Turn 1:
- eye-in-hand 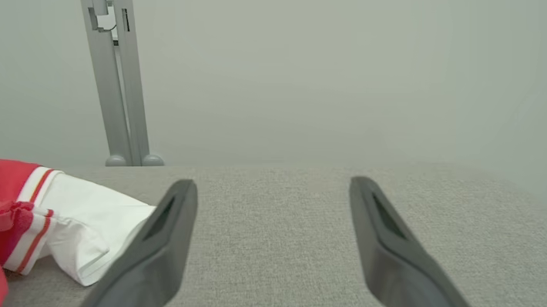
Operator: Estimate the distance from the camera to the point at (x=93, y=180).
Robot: It's roughly 15.2 inches from the lens.
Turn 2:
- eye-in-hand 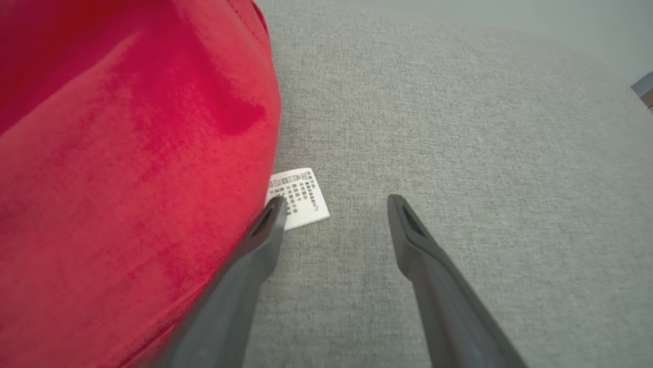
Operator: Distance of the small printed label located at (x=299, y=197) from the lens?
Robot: Its depth is about 4.4 inches.
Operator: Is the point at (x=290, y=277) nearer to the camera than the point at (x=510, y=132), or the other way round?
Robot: The point at (x=290, y=277) is nearer.
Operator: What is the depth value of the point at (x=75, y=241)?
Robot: Close to 3.4 inches.
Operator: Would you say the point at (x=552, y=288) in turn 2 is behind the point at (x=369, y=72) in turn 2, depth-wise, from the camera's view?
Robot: no
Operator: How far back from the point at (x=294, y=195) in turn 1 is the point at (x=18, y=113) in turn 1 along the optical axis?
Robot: Depth difference is 11.0 inches.
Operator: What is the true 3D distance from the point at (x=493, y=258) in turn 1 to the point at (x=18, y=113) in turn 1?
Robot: Roughly 28.8 inches in a straight line.
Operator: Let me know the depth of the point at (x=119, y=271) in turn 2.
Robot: I'd say 3.4 inches.
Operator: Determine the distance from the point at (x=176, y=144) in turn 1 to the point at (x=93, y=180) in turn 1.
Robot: I'd say 12.9 inches.
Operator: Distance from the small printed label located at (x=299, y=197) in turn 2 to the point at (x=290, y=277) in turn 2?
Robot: Close to 1.3 inches.
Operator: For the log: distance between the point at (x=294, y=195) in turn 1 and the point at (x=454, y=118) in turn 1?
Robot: Roughly 19.7 inches.
